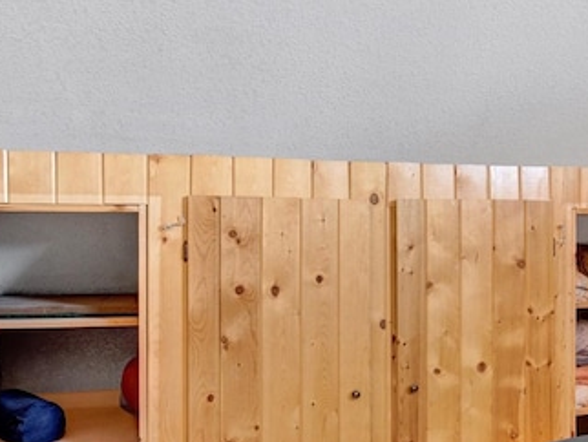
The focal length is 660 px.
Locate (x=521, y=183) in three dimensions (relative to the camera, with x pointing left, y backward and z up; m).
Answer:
(-0.92, -2.61, 0.15)

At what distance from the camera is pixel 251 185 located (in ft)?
7.99

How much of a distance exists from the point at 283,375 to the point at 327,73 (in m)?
1.05

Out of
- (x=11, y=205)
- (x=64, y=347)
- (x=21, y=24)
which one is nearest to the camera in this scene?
(x=21, y=24)

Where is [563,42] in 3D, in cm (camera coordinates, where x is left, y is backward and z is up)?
(-84, -205, 56)

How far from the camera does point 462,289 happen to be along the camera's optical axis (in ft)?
8.06

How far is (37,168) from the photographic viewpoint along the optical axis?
2329 mm

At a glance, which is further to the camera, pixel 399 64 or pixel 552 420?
pixel 552 420

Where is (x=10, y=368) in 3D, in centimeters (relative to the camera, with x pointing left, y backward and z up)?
(123, -304, -66)

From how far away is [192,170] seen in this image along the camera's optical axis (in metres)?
2.40

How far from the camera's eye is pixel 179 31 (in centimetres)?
196

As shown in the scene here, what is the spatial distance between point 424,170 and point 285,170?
1.76 feet

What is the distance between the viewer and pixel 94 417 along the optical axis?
9.38ft

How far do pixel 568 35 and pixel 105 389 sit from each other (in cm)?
240

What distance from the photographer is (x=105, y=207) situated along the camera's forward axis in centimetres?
234

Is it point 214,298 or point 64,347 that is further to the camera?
point 64,347

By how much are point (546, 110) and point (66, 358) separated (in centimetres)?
228

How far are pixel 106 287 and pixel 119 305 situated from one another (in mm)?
486

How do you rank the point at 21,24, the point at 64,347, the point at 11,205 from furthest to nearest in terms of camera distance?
the point at 64,347 > the point at 11,205 > the point at 21,24

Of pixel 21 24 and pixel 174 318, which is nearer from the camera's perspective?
pixel 21 24

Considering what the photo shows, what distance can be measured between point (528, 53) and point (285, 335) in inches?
49.1

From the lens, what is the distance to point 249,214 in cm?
235

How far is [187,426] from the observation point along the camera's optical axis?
2.32 m
